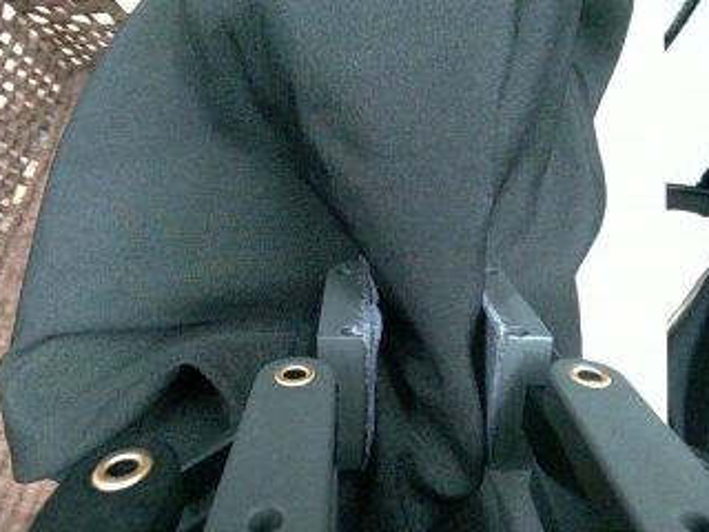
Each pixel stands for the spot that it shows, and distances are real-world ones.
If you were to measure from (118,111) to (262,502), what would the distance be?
112 mm

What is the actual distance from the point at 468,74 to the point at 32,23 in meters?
0.424

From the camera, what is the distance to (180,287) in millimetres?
111

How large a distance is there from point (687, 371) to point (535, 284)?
13.45 inches

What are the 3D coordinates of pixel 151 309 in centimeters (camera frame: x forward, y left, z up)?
(10.5, 4.4, -0.9)

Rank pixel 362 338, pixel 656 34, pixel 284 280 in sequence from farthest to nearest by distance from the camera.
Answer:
1. pixel 656 34
2. pixel 284 280
3. pixel 362 338

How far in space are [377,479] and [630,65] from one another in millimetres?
428

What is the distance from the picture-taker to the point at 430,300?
0.274 ft

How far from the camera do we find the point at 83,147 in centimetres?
12.4

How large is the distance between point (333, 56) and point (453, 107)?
2.2 cm

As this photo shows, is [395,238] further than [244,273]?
No

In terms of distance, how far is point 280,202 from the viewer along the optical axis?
11.7 centimetres

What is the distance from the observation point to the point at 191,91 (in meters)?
0.116

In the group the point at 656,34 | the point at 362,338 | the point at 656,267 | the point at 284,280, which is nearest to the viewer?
the point at 362,338

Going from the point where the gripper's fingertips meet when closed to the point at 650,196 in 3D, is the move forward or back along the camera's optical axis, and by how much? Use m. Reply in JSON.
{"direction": "forward", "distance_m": 0.242}

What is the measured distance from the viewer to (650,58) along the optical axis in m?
0.388

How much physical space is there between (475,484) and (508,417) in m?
0.013

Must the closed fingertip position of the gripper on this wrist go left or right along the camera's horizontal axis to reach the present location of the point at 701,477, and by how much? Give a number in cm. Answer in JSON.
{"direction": "right", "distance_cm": 2.3}

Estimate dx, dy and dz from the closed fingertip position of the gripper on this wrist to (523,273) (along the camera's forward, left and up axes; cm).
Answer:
(0.0, -2.7, 0.6)

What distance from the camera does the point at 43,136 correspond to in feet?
1.328

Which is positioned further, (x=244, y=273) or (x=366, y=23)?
(x=244, y=273)

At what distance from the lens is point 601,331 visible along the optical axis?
0.332 m

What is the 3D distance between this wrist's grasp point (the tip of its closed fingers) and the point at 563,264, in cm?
4.1

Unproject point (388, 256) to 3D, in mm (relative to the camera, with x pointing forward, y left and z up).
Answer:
(85, -6, 2)

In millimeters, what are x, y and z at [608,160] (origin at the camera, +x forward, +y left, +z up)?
(366, -197, 82)

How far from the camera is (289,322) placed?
0.111 m

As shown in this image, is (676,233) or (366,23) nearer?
(366,23)
